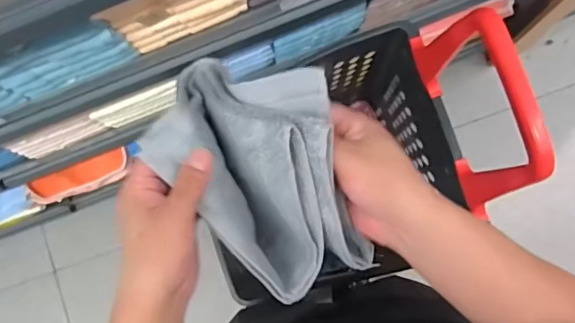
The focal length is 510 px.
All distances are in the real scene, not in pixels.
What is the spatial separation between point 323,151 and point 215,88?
115 mm

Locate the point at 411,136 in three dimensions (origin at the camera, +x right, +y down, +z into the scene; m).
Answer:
(0.244, -0.050, 0.995)

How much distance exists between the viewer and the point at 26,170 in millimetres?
1190

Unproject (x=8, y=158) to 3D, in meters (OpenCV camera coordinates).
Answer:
(-0.610, -0.007, 1.107)

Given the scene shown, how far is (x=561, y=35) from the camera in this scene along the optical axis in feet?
4.97

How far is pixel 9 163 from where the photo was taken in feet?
3.71

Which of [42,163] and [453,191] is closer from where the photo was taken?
[453,191]

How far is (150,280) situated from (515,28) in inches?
46.28

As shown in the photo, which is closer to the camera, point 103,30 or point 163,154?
point 163,154

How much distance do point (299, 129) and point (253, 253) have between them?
0.12 metres

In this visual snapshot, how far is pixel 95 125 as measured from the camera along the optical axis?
1.06 m

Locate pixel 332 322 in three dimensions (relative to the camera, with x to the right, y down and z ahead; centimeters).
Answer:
(4.8, 17.4, 54.6)

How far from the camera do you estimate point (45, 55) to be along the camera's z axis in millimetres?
708

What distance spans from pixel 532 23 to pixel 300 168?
101.1 cm

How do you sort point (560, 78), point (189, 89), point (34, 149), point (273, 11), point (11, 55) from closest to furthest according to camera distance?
1. point (189, 89)
2. point (11, 55)
3. point (273, 11)
4. point (34, 149)
5. point (560, 78)

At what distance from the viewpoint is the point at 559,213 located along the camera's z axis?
148.3 centimetres

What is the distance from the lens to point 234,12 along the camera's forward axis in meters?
0.80

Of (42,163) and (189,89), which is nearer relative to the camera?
(189,89)

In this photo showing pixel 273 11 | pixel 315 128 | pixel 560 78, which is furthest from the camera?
pixel 560 78

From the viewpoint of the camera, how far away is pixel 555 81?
4.913 ft

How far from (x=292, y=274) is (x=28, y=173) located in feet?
3.24

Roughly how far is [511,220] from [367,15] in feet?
2.67

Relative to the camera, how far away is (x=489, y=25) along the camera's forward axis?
0.60m
